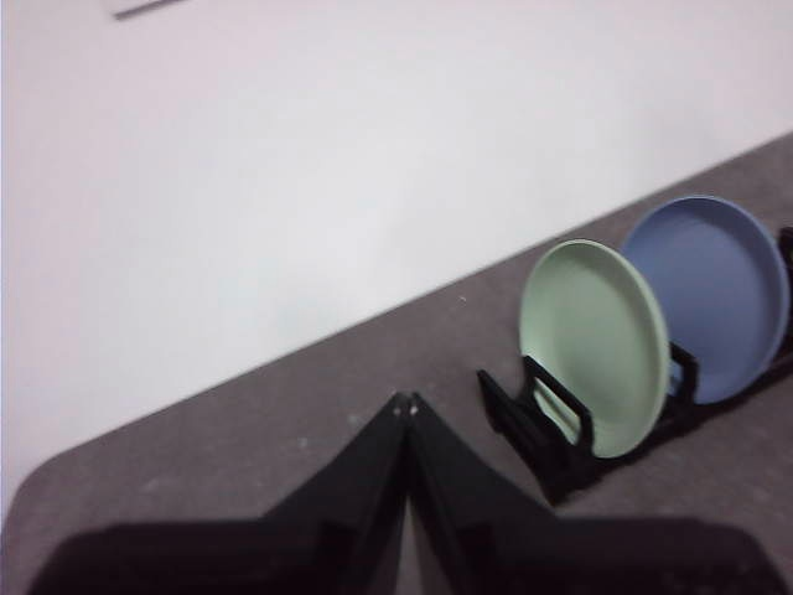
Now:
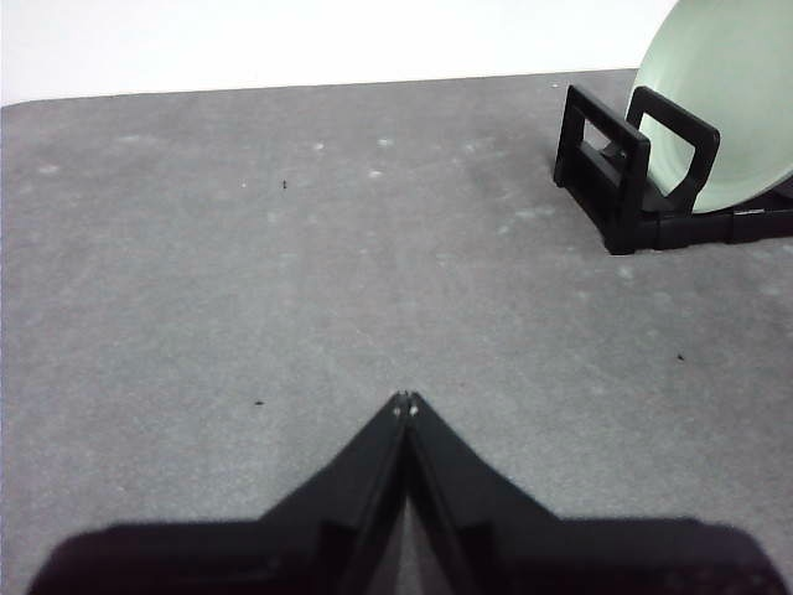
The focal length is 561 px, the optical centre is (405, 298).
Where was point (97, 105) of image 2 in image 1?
[107, 448]
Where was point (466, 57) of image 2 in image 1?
[388, 294]
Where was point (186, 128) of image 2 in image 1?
[190, 454]
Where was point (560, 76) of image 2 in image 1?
[465, 283]
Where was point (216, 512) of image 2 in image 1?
out of view
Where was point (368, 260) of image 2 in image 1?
hidden
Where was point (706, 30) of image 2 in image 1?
[557, 299]
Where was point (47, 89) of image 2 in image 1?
[59, 444]
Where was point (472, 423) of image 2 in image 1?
out of view
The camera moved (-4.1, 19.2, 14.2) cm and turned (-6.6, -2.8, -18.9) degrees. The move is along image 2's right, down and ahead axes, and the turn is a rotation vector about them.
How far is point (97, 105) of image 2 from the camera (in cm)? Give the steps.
Match in image 1: (107, 448)
Lens distortion: small
Corrected for the turn = (107, 448) rotated by (6.6, 2.8, 18.9) degrees = (124, 284)
Parallax in y = 284 − 105 = 179 px
Pixels from centre = 284 − 298 = -14 px
Depth = (focal length × move down − pixels from centre × move ahead) / parallax = (561 × 19.2 − (-14) × 14.2) / 179 = (10771.2 − (-198.8)) / 179 = 10970 / 179 = 61.3 cm
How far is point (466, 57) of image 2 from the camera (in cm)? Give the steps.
Match in image 1: (388, 294)
Lens distortion: small
Corrected for the turn = (388, 294) rotated by (6.6, 2.8, 18.9) degrees = (428, 229)
Parallax in y = 229 − 57 = 172 px
Pixels from centre = 229 − 298 = -69 px
Depth = (focal length × move down − pixels from centre × move ahead) / parallax = (561 × 19.2 − (-69) × 14.2) / 172 = (10771.2 − (-979.8)) / 172 = 11751 / 172 = 68.3 cm
